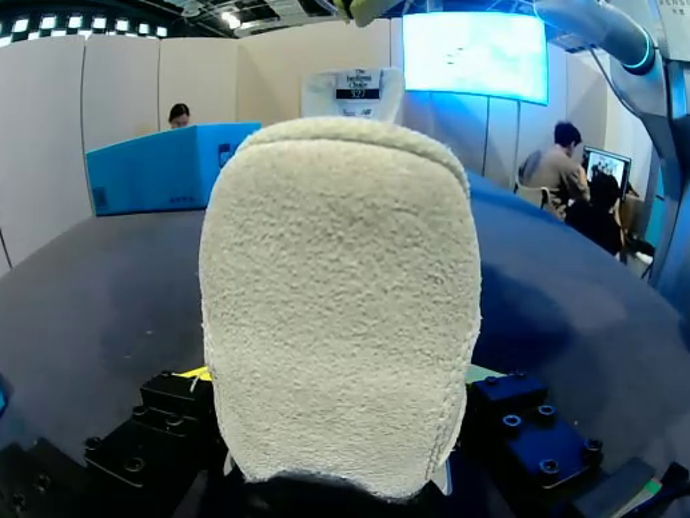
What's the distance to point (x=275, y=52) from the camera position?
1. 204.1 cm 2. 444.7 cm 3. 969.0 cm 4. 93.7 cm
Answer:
1
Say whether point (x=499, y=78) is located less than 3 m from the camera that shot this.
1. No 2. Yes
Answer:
2
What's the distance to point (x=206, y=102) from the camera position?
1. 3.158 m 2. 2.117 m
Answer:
2
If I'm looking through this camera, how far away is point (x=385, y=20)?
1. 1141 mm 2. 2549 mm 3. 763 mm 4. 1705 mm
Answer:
4
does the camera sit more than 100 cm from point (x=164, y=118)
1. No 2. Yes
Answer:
2
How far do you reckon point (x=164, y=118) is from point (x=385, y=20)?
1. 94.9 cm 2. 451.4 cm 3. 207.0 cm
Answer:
3
